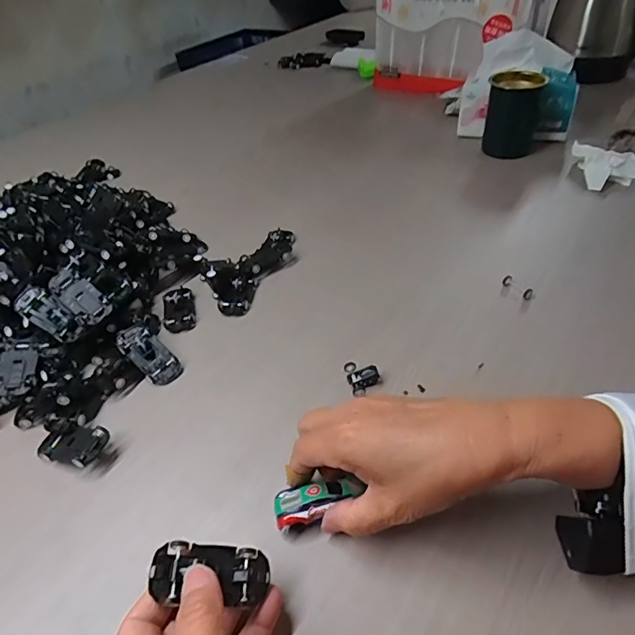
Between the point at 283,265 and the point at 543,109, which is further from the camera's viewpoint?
the point at 543,109

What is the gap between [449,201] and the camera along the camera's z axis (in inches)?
31.08

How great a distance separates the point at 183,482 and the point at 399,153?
720mm

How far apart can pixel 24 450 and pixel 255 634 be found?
9.60 inches

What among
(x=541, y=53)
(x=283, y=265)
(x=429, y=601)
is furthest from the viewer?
(x=541, y=53)

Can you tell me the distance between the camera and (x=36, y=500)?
1.150 ft

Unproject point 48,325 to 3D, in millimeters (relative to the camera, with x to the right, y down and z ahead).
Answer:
(-243, 7, 424)

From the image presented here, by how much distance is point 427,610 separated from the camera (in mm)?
281

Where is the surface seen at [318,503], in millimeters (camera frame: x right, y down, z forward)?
(1, 122, 307)

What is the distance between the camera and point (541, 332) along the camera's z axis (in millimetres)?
467

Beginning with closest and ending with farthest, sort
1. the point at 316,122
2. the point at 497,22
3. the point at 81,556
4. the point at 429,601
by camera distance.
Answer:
the point at 429,601
the point at 81,556
the point at 497,22
the point at 316,122

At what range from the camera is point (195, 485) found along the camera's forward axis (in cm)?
35.0

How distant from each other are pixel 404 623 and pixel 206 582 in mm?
124

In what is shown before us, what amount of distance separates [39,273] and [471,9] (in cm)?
79.6

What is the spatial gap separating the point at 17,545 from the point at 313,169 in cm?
83.2

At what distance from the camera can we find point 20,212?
546 millimetres

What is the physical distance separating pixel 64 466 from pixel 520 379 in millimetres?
414

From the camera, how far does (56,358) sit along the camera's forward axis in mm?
427

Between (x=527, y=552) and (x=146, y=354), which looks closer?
(x=527, y=552)

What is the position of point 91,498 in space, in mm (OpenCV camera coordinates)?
(-168, 134, 349)

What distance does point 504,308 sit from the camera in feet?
1.480

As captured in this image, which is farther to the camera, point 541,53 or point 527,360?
point 541,53

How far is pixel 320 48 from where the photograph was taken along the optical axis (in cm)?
129.3
